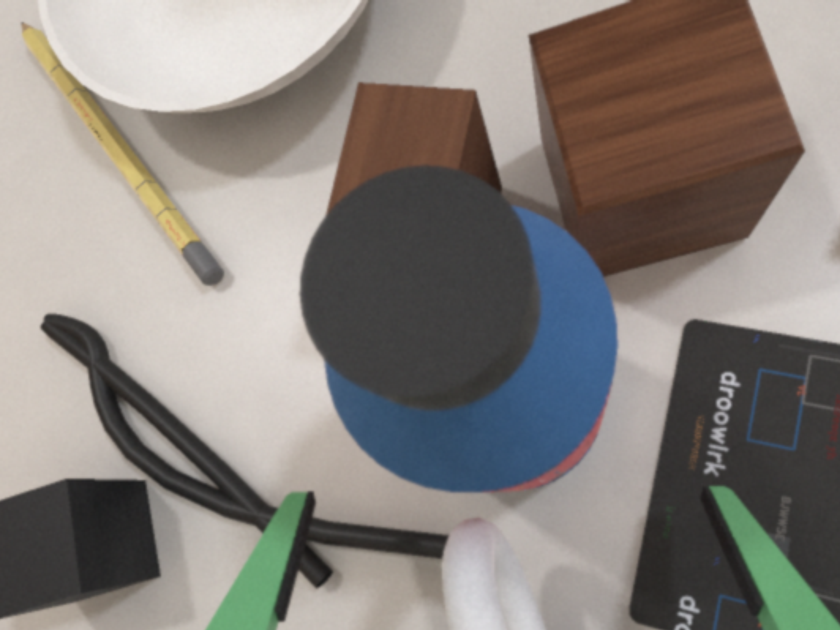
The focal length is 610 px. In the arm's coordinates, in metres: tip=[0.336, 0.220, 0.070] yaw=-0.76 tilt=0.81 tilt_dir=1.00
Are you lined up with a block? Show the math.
Block: at (662, 128)
Going straight down, the gripper lands at: (520, 493)
Offset right in the image ≈ 0.038 m
Offset up in the image ≈ 0.080 m
Image right, in the arm's axes = (cos(yaw), sin(yaw)) = (cos(-0.76), sin(-0.76)) = (0.725, -0.689)
Image up, in the arm's axes = (-sin(yaw), cos(yaw)) = (0.689, 0.725)
Move = offset right · image right + offset up · image up = 0.038 · (0.725, -0.689) + 0.080 · (0.689, 0.725) = (0.083, 0.032) m
Goal = tip + move = (0.336, 0.220) + (0.083, 0.032) = (0.419, 0.252) m
Distance to move = √(0.083² + 0.032²) = 0.089 m
Lined up (within 0.02 m)? 0.089 ≥ 0.02, so no
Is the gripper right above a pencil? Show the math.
Pencil: at (125, 160)
Going straight down, the gripper lands at: (520, 493)
Offset right in the image ≈ -0.136 m
Offset up in the image ≈ 0.117 m
Image right, in the arm's axes = (cos(yaw), sin(yaw)) = (cos(-0.76), sin(-0.76)) = (0.725, -0.689)
Image up, in the arm's axes = (-sin(yaw), cos(yaw)) = (0.689, 0.725)
Move = offset right · image right + offset up · image up = -0.136 · (0.725, -0.689) + 0.117 · (0.689, 0.725) = (-0.018, 0.179) m
Goal = tip + move = (0.336, 0.220) + (-0.018, 0.179) = (0.318, 0.399) m
Distance to move = √((-0.018)² + 0.179²) = 0.180 m
Lined up (within 0.02 m)? 0.180 ≥ 0.02, so no
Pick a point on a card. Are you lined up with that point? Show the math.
Card: at (777, 460)
Going straight down, the gripper lands at: (520, 493)
Offset right in the image ≈ 0.070 m
Offset up in the image ≈ 0.008 m
Image right, in the arm's axes = (cos(yaw), sin(yaw)) = (cos(-0.76), sin(-0.76)) = (0.725, -0.689)
Image up, in the arm's axes = (-sin(yaw), cos(yaw)) = (0.689, 0.725)
Move = offset right · image right + offset up · image up = 0.070 · (0.725, -0.689) + 0.008 · (0.689, 0.725) = (0.056, -0.042) m
Goal = tip + move = (0.336, 0.220) + (0.056, -0.042) = (0.392, 0.178) m
Distance to move = √(0.056² + (-0.042)²) = 0.070 m
Lined up (within 0.02 m)? 0.070 ≥ 0.02, so no
